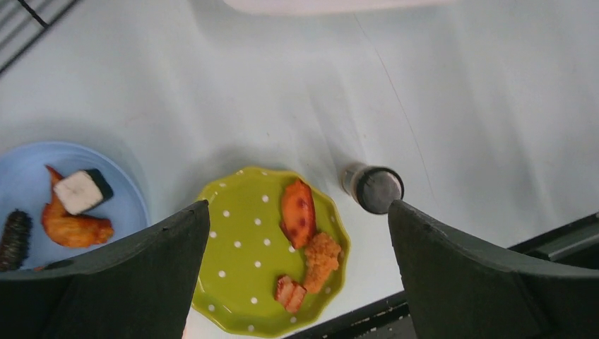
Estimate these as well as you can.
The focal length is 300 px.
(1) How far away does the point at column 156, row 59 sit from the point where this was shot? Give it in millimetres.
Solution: 343 mm
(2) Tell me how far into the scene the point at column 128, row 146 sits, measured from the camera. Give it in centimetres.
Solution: 34.8 cm
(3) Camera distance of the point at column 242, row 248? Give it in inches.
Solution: 13.8 in
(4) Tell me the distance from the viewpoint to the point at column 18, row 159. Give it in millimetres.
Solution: 327 mm
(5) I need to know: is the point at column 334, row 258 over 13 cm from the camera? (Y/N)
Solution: Y
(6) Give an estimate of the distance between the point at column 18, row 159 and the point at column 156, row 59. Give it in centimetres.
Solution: 18.3 cm
